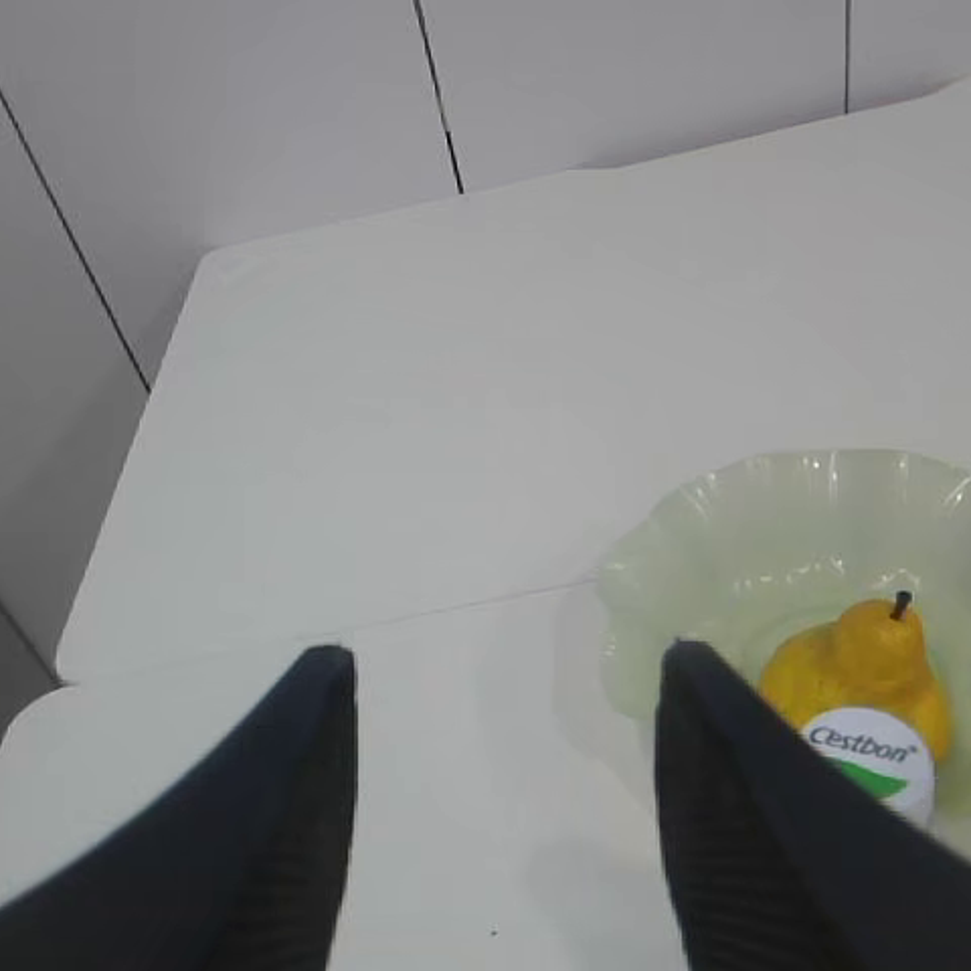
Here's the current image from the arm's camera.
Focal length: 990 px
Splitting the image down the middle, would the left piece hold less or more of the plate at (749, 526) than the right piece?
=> less
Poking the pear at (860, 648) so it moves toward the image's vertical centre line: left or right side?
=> right
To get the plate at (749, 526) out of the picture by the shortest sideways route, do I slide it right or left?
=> right
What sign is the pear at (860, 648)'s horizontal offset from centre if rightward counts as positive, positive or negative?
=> positive
